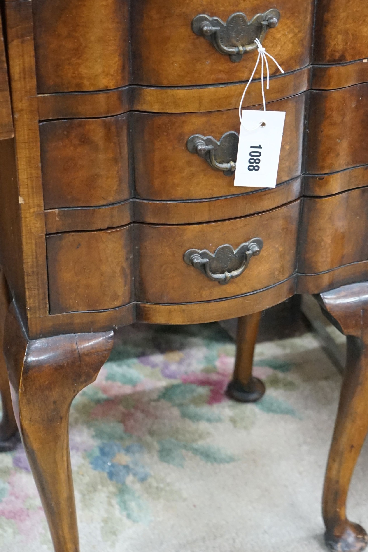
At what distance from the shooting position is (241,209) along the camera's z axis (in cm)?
97

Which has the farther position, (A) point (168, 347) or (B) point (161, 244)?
(A) point (168, 347)

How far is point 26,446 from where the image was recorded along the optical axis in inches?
41.5

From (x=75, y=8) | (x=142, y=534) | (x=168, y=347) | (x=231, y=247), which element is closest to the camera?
(x=75, y=8)

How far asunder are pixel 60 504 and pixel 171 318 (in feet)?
0.91

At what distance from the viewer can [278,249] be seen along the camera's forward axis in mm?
1023

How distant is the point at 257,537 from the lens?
1.34m

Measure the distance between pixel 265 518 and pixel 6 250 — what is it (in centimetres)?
59

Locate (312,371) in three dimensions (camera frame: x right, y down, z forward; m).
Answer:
(0.23, 0.17, 1.65)

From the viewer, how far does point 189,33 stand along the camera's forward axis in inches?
33.8

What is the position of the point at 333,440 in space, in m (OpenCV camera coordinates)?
(0.20, 0.22, 1.24)

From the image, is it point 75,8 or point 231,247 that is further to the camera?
point 231,247

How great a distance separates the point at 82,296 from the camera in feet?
3.21

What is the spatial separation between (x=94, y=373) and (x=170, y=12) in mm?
400

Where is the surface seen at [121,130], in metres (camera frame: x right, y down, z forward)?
(-0.06, -0.14, 0.90)

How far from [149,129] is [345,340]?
82 cm

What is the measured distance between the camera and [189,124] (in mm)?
905

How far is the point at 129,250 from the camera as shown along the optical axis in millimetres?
972

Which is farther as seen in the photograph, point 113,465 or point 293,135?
point 113,465

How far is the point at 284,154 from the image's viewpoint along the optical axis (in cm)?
96

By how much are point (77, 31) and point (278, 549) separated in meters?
0.82

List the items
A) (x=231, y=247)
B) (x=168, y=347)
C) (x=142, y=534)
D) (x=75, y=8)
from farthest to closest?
(x=168, y=347) → (x=142, y=534) → (x=231, y=247) → (x=75, y=8)

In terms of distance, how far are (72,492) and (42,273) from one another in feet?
1.03
